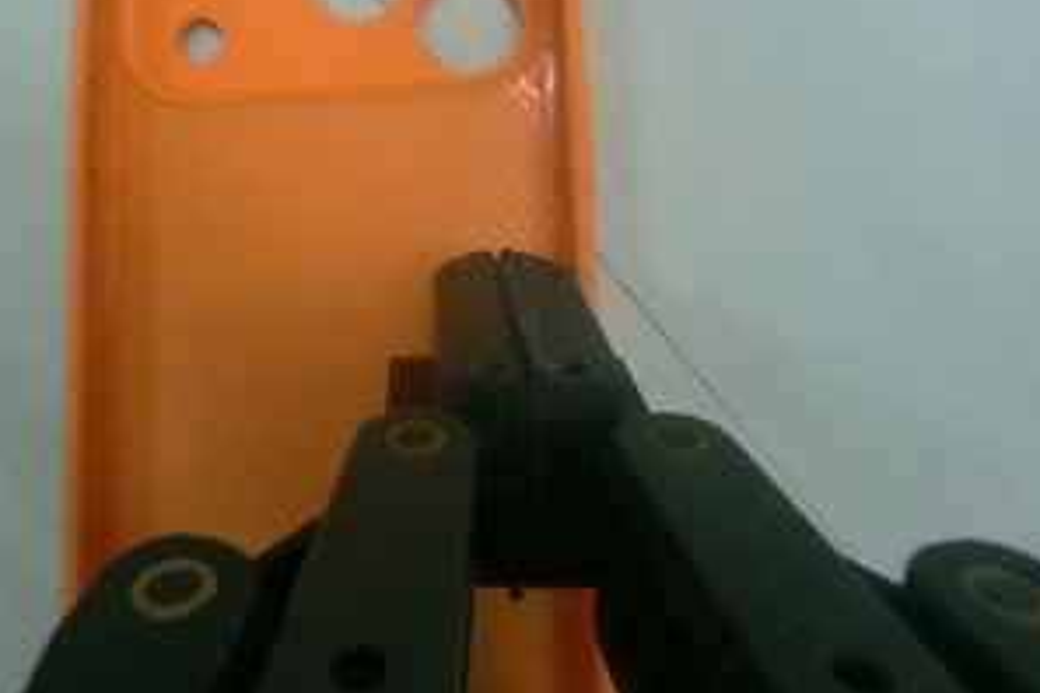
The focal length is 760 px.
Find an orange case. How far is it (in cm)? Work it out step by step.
Location: (299, 166)
Opposite edges: (75, 229), (590, 229)
Size in the image = 590 − 75 = 515 px
Actual size ≈ 8.0 cm
Distance = focal length × actual size / size in the image = 760 × 8.0 / 515 = 11.8 cm
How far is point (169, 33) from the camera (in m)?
0.125
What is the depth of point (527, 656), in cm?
9.3
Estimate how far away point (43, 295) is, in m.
0.122
